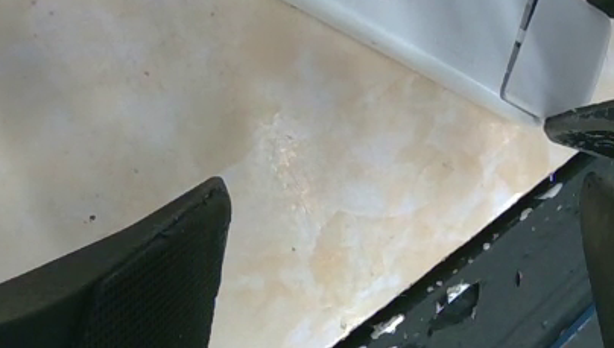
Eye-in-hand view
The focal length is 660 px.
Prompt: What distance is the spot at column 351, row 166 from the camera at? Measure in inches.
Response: 8.6 in

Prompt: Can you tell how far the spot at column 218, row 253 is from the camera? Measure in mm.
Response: 145 mm

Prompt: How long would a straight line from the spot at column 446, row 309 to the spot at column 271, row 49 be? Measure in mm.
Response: 118 mm

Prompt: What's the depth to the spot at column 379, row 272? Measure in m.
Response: 0.231 m

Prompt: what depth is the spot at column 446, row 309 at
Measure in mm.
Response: 247 mm

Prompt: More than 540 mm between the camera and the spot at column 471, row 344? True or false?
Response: false

